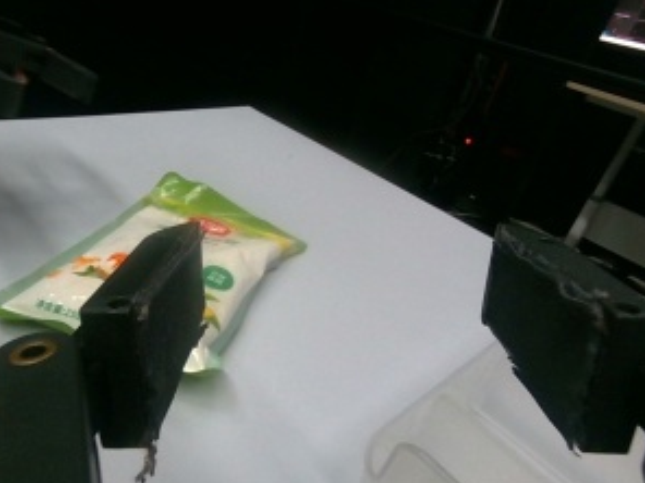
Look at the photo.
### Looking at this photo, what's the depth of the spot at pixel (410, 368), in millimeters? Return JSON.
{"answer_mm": 350}

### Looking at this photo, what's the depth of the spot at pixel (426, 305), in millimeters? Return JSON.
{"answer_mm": 423}

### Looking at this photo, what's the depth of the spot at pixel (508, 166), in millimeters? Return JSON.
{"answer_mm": 2139}

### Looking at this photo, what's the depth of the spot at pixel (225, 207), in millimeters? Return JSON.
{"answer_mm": 450}

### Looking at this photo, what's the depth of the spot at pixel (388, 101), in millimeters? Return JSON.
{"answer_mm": 1872}

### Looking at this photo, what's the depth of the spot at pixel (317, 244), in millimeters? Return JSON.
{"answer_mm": 467}

